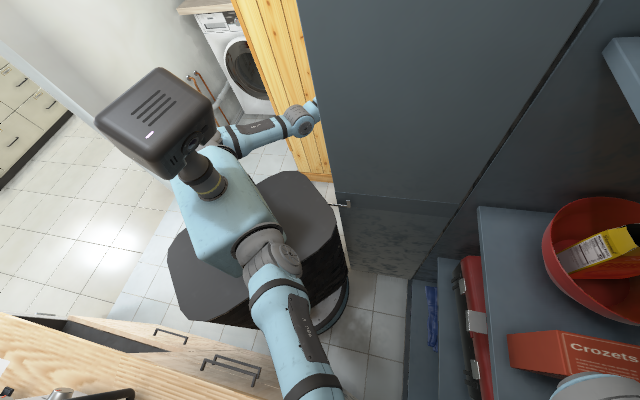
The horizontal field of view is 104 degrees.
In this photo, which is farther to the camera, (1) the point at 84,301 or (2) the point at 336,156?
(1) the point at 84,301

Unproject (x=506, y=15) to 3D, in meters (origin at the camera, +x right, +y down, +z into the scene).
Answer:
(0.213, -0.210, 0.285)

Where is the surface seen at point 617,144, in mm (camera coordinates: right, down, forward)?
(471, -88, 395)

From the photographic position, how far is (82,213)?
2.024 m

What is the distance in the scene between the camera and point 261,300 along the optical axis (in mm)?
398

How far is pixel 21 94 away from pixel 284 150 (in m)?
2.631

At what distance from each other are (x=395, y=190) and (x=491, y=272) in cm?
27.2

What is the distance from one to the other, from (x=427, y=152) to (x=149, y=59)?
1762 mm

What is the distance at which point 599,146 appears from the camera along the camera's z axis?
15.95 inches

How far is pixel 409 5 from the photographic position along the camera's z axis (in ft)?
0.971

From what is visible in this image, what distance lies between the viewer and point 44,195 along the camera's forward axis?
86.92 inches

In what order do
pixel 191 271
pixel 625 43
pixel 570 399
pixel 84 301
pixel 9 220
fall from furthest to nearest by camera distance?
pixel 9 220 > pixel 84 301 > pixel 191 271 > pixel 625 43 > pixel 570 399

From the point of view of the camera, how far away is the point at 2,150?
2284mm

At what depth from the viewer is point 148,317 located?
150.5 centimetres

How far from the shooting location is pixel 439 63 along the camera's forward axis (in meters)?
0.346

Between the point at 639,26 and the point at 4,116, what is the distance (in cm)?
383.5

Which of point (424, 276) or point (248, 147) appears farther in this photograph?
point (424, 276)

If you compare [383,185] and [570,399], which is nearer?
[570,399]

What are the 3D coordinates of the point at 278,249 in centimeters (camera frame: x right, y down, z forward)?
(-7.9, 9.4, 47.4)

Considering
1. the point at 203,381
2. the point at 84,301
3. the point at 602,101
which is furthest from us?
the point at 84,301

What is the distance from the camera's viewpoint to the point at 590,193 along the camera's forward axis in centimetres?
50.1

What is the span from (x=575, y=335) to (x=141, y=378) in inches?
31.91

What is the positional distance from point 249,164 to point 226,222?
1590mm
